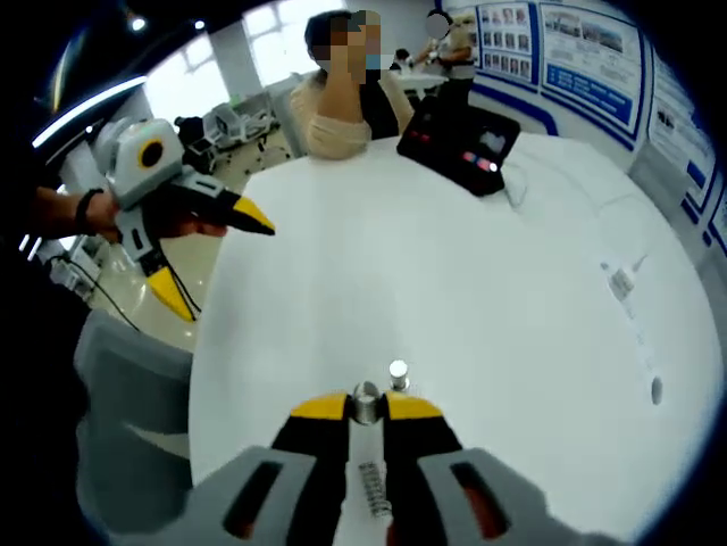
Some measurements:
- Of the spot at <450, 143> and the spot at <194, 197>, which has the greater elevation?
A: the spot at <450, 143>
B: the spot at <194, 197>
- B
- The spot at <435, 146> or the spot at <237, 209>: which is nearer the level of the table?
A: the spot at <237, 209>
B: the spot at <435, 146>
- B
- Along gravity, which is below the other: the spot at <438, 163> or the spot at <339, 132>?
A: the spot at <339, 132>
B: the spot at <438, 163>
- B
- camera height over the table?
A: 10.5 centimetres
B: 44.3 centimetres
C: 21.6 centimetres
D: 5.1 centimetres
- C
